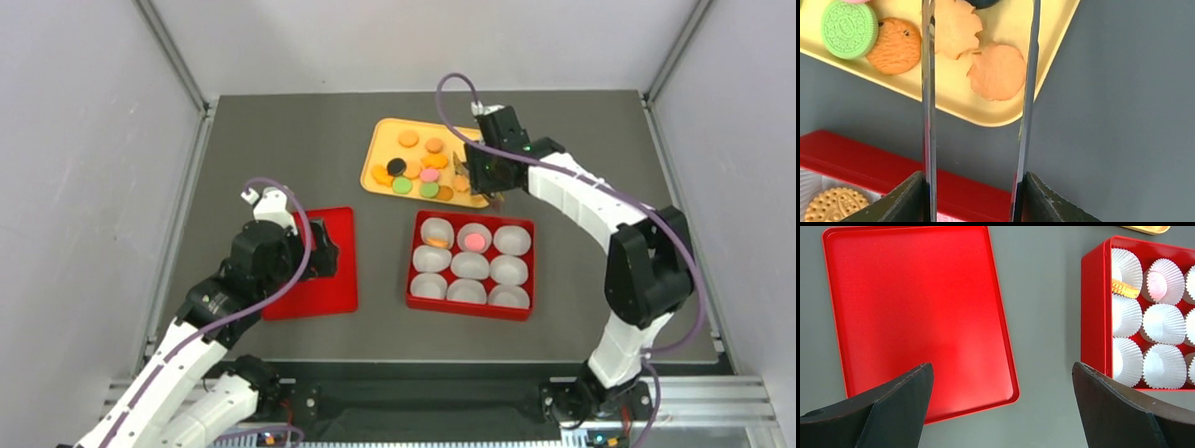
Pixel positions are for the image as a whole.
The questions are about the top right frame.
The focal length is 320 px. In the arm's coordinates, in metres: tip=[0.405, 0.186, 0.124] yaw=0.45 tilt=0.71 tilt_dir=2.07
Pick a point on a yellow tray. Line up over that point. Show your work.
Yellow tray: at (1062, 28)
Going straight down, the gripper lands at: (980, 139)
Offset right in the image ≈ 0.057 m
Offset up in the image ≈ 0.084 m
Image right, in the arm's axes = (cos(yaw), sin(yaw)) = (cos(0.45), sin(0.45)) = (0.900, 0.435)
Image up, in the arm's axes = (-sin(yaw), cos(yaw)) = (-0.435, 0.900)
Move = offset right × image right + offset up × image up = 0.057 × (0.900, 0.435) + 0.084 × (-0.435, 0.900) = (0.015, 0.100) m
Goal = tip + move = (0.405, 0.186) + (0.015, 0.100) = (0.420, 0.286) m
Distance to move = √(0.015² + 0.100²) = 0.101 m
Already lined up (within 0.02 m)? 0.101 ≥ 0.02, so no
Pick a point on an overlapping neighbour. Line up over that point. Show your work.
Overlapping neighbour: at (998, 72)
Going straight down, the gripper lands at: (980, 139)
Offset right in the image ≈ 0.013 m
Offset up in the image ≈ 0.053 m
Image right, in the arm's axes = (cos(yaw), sin(yaw)) = (cos(0.45), sin(0.45)) = (0.900, 0.435)
Image up, in the arm's axes = (-sin(yaw), cos(yaw)) = (-0.435, 0.900)
Move = offset right × image right + offset up × image up = 0.013 × (0.900, 0.435) + 0.053 × (-0.435, 0.900) = (-0.011, 0.053) m
Goal = tip + move = (0.405, 0.186) + (-0.011, 0.053) = (0.394, 0.239) m
Distance to move = √((-0.011)² + 0.053²) = 0.054 m
Already lined up (within 0.02 m)? 0.054 ≥ 0.02, so no
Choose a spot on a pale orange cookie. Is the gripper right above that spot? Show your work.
Pale orange cookie: at (956, 24)
Going straight down, the gripper lands at: (980, 139)
Offset right in the image ≈ -0.017 m
Offset up in the image ≈ 0.085 m
Image right, in the arm's axes = (cos(yaw), sin(yaw)) = (cos(0.45), sin(0.45)) = (0.900, 0.435)
Image up, in the arm's axes = (-sin(yaw), cos(yaw)) = (-0.435, 0.900)
Move = offset right × image right + offset up × image up = -0.017 × (0.900, 0.435) + 0.085 × (-0.435, 0.900) = (-0.052, 0.069) m
Goal = tip + move = (0.405, 0.186) + (-0.052, 0.069) = (0.353, 0.255) m
Distance to move = √((-0.052)² + 0.069²) = 0.086 m
Lined up (within 0.02 m)? 0.086 ≥ 0.02, so no
